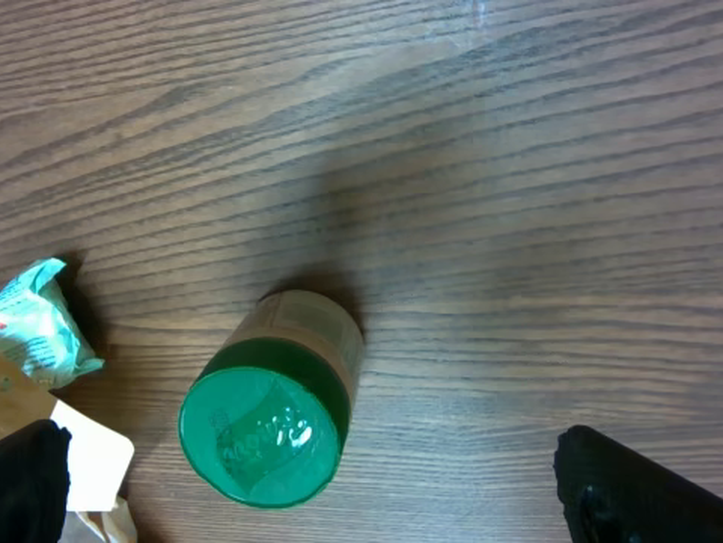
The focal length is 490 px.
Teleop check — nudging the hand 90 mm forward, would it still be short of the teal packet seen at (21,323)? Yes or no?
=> Yes.
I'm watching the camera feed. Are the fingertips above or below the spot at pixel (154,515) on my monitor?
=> Above.
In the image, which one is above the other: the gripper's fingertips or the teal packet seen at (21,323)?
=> The teal packet seen at (21,323).
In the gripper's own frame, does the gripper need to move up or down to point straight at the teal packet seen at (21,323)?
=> down
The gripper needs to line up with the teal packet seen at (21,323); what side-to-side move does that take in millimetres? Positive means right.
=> -158
